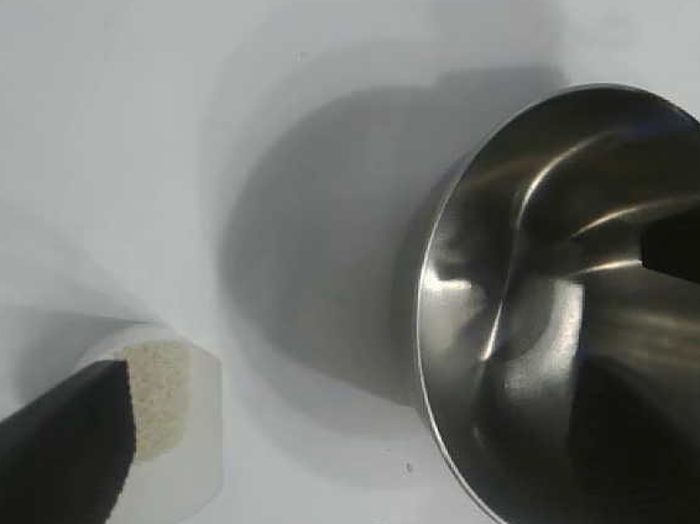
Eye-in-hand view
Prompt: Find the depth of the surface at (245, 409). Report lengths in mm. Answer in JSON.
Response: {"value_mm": 334}

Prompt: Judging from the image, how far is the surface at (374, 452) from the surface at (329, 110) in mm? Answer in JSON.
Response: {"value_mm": 192}

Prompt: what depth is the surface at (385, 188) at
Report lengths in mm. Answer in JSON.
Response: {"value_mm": 362}

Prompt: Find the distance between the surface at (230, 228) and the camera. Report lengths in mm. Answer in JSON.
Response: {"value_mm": 329}

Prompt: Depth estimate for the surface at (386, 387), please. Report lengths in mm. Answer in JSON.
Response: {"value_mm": 362}

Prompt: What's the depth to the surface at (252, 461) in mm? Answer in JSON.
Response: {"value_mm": 336}

